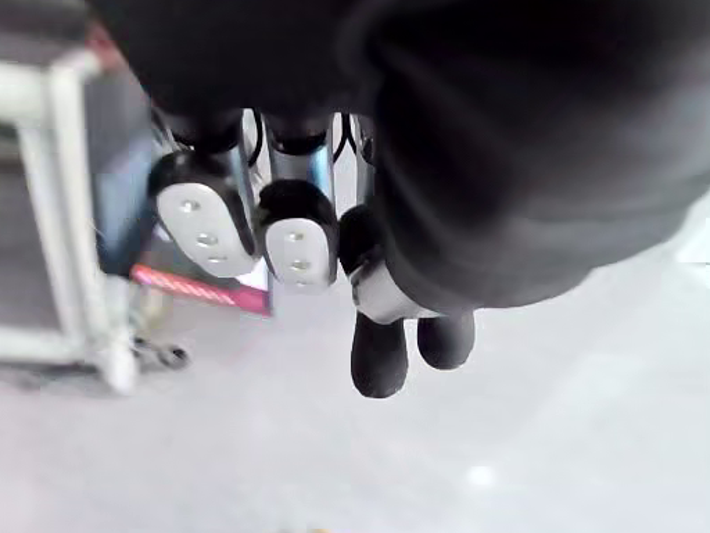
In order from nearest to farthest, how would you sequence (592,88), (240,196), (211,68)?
(592,88), (211,68), (240,196)

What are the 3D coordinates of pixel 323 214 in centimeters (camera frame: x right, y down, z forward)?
(-0.7, -1.2, 10.1)

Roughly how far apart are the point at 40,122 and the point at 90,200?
0.311 feet

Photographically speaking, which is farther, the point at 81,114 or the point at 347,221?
the point at 81,114

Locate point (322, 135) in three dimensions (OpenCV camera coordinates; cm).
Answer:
(-0.8, -3.4, 11.2)

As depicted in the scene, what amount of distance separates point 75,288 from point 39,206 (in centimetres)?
12.0

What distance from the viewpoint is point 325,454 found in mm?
687

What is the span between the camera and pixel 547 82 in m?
0.04

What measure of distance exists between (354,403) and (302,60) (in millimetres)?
770

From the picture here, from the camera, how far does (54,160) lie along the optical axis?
0.48 metres

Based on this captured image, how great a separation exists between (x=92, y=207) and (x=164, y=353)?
0.31 m

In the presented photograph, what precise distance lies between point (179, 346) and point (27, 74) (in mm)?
480

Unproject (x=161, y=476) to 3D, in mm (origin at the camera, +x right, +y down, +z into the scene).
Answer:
(-276, 301, 582)

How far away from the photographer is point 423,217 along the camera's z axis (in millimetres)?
64

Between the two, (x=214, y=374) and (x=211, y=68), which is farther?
(x=214, y=374)

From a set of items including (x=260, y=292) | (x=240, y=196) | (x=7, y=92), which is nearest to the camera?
(x=240, y=196)

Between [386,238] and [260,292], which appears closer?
[386,238]

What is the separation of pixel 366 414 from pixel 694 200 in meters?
0.75

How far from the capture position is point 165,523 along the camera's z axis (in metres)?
0.54

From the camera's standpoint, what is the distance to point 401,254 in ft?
0.24

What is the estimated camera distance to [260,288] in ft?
2.15

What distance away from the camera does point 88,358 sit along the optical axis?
664 mm

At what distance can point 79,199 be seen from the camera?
20.15 inches
